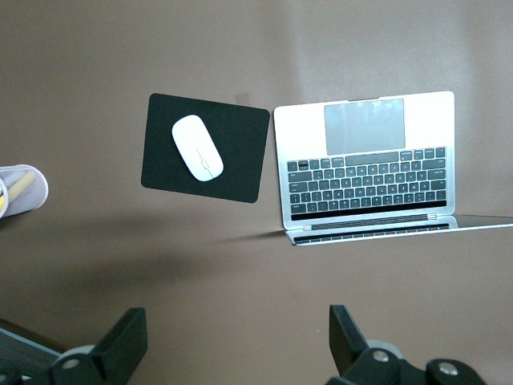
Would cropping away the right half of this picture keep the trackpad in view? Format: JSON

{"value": "no"}

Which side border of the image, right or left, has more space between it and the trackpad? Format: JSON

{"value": "left"}

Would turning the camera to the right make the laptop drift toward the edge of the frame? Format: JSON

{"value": "no"}

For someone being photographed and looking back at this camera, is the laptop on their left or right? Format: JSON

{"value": "left"}

